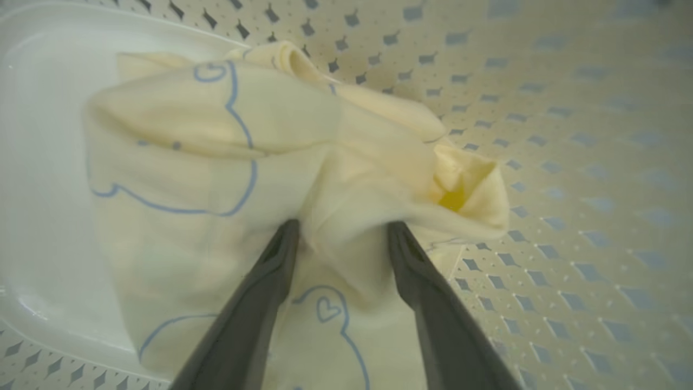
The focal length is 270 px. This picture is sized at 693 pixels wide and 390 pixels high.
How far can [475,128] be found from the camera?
0.469 ft

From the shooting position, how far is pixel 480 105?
0.14 metres

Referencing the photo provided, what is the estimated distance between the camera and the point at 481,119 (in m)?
0.14

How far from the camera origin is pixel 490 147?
0.15 metres

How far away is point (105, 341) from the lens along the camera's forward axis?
13.3 cm

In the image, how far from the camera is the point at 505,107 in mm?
140
